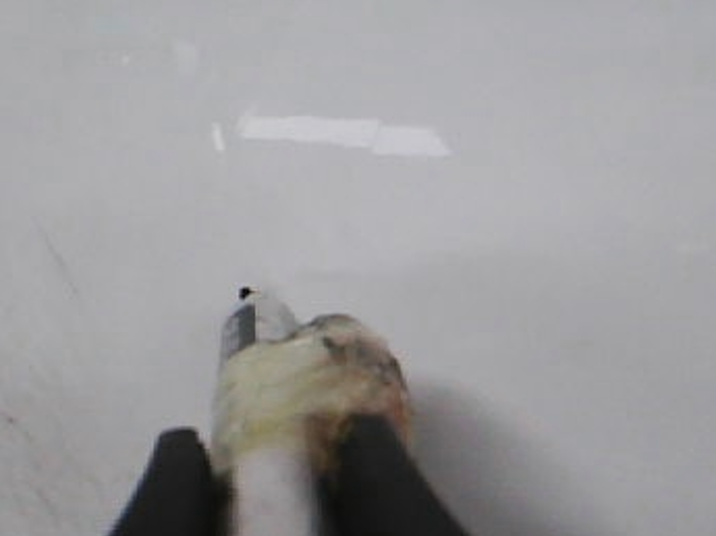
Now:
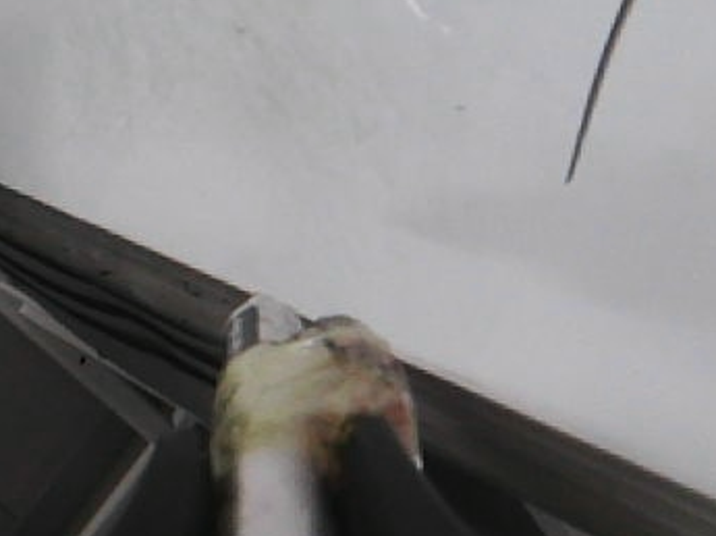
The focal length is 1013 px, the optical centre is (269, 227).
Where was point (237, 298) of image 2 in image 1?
out of view
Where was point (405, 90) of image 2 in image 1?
hidden
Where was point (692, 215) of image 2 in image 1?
out of view
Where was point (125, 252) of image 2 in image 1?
out of view
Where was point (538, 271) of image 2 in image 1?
out of view
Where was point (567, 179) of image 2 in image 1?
out of view
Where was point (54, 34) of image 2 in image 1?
out of view
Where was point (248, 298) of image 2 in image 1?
out of view
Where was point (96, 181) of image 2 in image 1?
out of view
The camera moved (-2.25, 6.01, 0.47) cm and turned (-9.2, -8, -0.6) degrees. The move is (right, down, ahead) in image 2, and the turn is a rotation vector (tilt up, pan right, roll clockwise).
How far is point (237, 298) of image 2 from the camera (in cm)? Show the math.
Same point in image 1: out of view, so can't triangulate
Depth ≈ 30.5 cm
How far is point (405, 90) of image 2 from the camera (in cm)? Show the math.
Same point in image 1: hidden, so can't triangulate
Depth ≈ 23.9 cm
